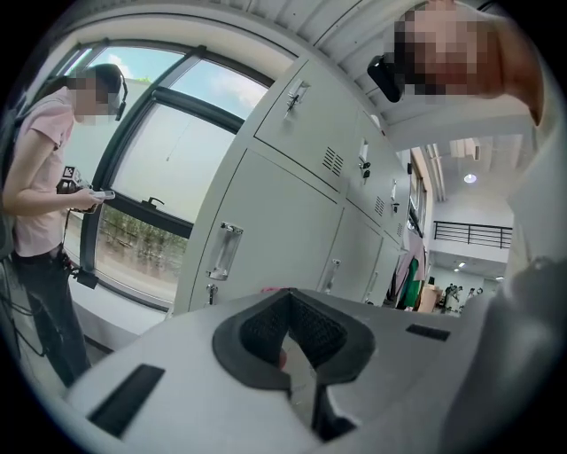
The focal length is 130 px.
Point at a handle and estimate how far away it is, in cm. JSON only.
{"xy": [229, 235], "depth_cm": 22.9}
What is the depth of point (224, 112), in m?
0.671
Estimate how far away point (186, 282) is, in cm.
19.7
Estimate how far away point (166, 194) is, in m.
0.644
